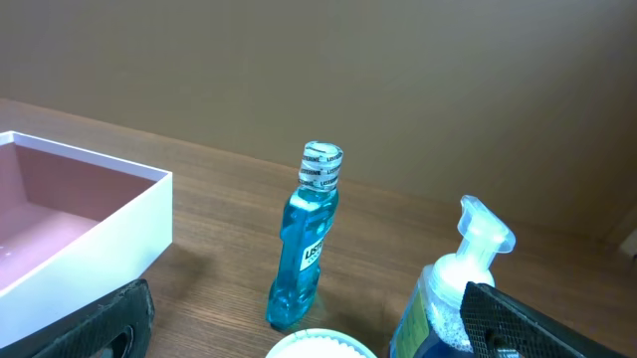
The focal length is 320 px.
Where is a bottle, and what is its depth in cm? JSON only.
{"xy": [313, 202], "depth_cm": 25.1}
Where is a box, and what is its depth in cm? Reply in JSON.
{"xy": [87, 200], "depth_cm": 36.9}
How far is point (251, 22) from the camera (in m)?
0.538
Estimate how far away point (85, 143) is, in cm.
55.9
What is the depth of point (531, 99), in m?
0.527
